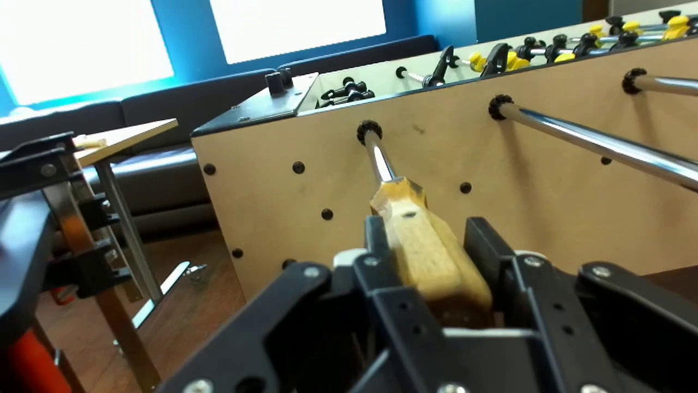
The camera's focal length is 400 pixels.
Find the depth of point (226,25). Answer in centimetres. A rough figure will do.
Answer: I'd estimate 325 centimetres.
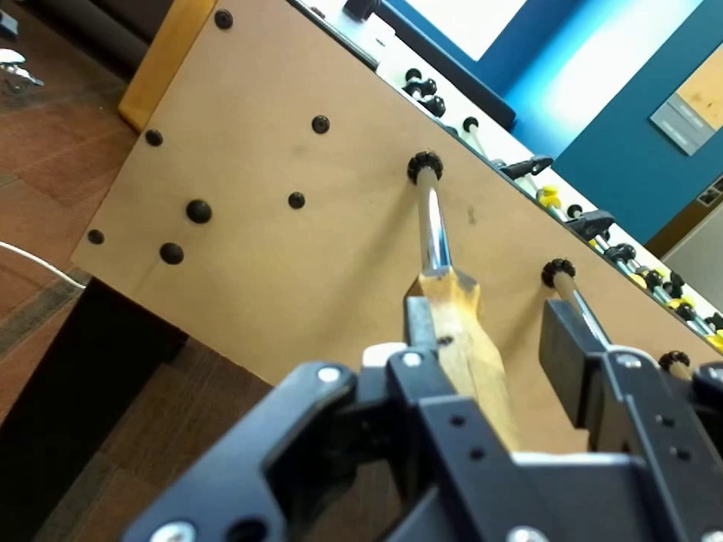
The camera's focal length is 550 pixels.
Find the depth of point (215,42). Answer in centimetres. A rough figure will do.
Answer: I'd estimate 42 centimetres.
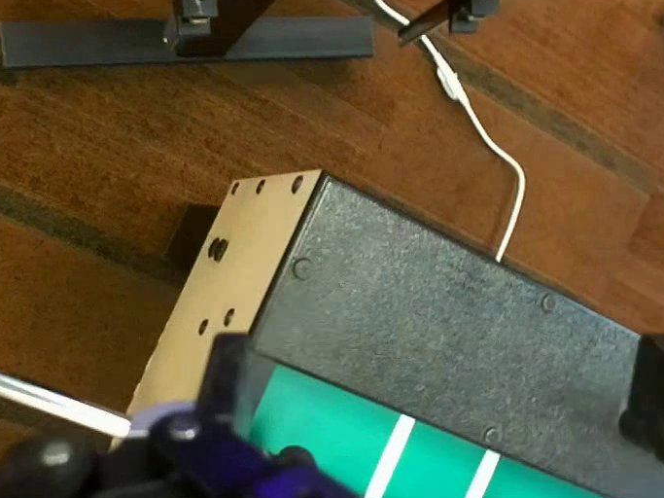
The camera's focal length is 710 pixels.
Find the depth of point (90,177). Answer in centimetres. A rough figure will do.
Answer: I'd estimate 127 centimetres.
